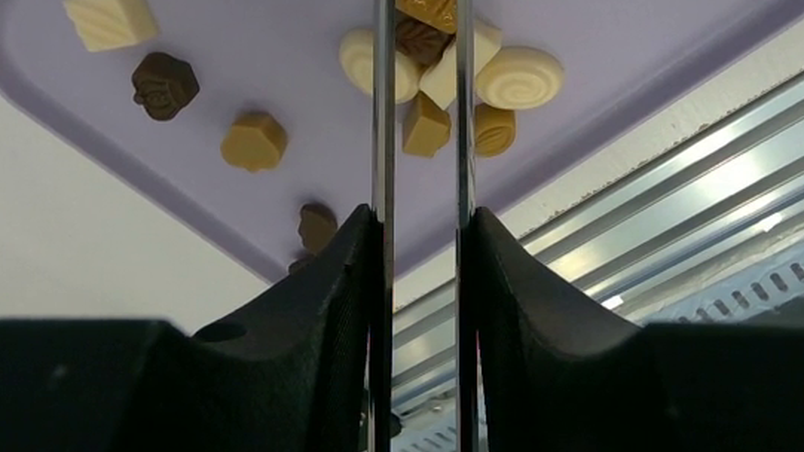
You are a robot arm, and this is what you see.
Which way should I push the tan chocolate at (425,133) to get it farther from the cream cube at (109,9): left or right, from the camera's view?
=> right
If the image were rotated 90 degrees counterclockwise, would the tan chocolate at (425,133) be below or above the cream cube at (109,9)?
=> above
